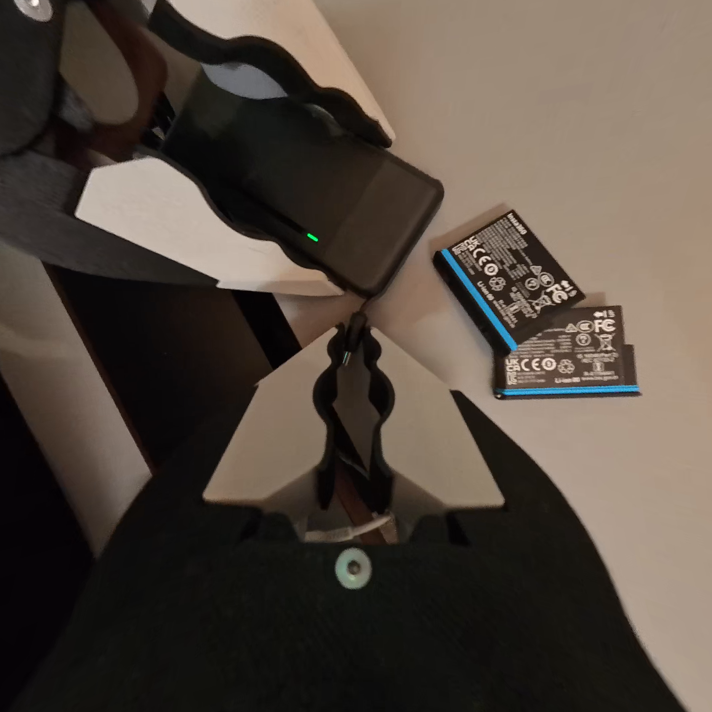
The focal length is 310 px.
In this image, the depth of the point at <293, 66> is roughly 3.9 inches.
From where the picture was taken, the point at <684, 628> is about 5.6 inches away.
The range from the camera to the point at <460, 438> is 3.1 inches.
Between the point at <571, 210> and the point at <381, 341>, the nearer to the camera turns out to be the point at <381, 341>.
